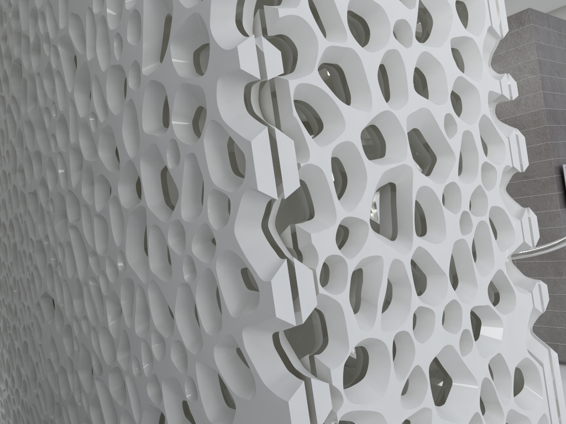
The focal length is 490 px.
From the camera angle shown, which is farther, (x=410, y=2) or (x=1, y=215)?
(x=1, y=215)

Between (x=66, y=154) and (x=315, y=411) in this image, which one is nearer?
(x=315, y=411)

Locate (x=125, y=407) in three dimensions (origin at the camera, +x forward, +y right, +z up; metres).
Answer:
(1.83, -0.59, -0.73)

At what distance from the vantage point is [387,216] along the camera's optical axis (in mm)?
1429

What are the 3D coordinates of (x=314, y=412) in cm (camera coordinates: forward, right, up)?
(116, 8, -47)

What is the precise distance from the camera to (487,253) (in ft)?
5.31

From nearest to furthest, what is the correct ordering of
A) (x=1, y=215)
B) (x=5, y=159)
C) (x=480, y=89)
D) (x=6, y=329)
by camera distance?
1. (x=480, y=89)
2. (x=5, y=159)
3. (x=1, y=215)
4. (x=6, y=329)

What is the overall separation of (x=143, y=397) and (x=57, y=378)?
121 cm

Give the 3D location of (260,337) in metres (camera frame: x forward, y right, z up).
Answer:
(1.15, -0.05, -0.29)

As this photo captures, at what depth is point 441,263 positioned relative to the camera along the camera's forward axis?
4.67 feet

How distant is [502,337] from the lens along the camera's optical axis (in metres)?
1.59

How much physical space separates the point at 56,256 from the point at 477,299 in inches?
74.6

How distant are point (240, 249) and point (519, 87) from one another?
11.9 feet

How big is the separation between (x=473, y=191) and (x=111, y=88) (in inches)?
49.5

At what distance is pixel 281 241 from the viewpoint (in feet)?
3.88

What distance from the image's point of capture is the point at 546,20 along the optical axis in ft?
13.2

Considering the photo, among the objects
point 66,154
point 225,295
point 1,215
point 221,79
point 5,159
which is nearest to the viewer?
point 221,79

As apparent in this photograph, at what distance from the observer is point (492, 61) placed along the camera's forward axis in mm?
4100

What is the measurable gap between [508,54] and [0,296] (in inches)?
176

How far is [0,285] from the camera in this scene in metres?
3.79

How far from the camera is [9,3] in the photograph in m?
2.59

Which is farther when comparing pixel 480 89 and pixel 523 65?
pixel 523 65

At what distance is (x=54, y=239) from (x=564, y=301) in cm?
368
